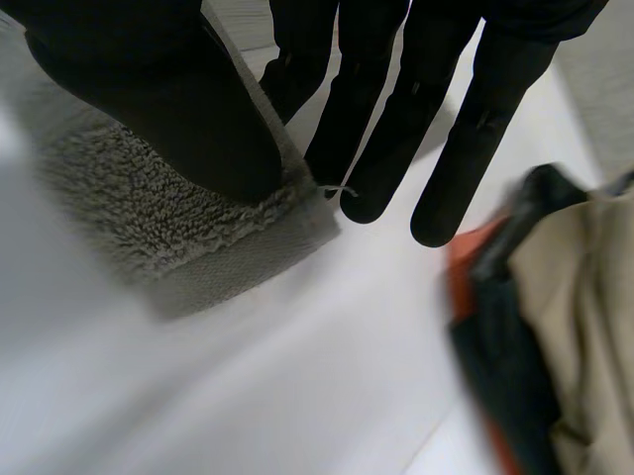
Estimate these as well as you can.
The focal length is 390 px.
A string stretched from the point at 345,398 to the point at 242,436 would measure 6.4 cm.
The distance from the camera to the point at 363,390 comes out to 22.8 cm.
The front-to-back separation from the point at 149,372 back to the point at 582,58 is 38.3 cm.
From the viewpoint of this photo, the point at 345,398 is 22.0 cm away.
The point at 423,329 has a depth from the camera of 26.8 cm.
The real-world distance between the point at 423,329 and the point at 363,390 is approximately 6.7 cm.
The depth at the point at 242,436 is 18.2 cm.
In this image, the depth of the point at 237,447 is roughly 18.0 cm.
